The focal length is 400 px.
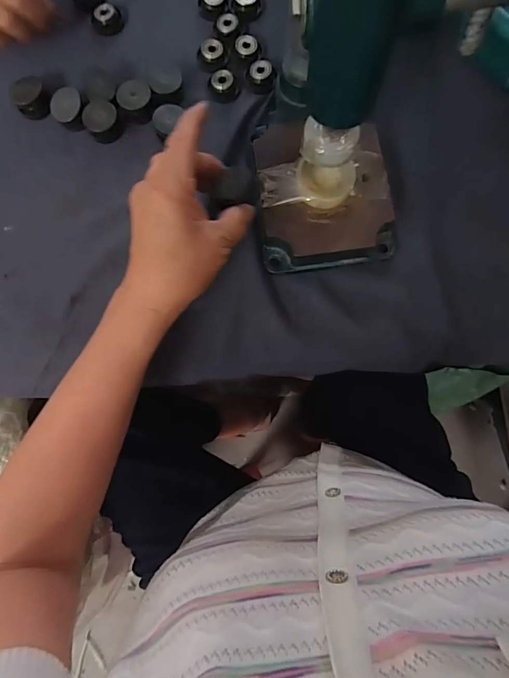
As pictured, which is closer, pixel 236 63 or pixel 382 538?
pixel 382 538

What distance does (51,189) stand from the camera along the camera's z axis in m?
0.385

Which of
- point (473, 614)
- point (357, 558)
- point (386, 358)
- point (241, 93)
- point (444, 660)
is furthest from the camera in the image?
point (241, 93)

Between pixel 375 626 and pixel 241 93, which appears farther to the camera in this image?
pixel 241 93

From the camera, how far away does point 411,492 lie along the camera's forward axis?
0.330 meters

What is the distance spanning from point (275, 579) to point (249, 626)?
3.2cm

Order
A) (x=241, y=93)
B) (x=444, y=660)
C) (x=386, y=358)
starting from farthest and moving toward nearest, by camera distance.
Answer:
(x=241, y=93) > (x=386, y=358) > (x=444, y=660)

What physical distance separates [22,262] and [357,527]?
1.172ft

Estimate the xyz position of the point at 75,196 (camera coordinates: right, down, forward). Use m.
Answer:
(-0.170, -0.135, 0.382)

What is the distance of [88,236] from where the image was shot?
370 mm

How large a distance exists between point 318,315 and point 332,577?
0.198 m

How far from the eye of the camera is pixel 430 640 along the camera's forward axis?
0.173 metres

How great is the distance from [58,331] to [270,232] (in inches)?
8.08

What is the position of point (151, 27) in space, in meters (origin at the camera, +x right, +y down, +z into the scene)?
(-0.108, -0.327, 0.424)

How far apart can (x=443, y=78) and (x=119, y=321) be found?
37.0 centimetres

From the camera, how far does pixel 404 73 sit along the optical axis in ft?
1.274

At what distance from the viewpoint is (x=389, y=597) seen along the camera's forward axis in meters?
0.207

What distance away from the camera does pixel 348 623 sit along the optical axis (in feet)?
0.624

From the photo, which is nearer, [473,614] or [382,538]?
[473,614]

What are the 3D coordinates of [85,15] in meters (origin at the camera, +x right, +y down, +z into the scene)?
(-0.178, -0.342, 0.426)

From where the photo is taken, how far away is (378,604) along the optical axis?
0.662ft

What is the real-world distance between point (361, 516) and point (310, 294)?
0.181 m

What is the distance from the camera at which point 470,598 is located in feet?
0.644
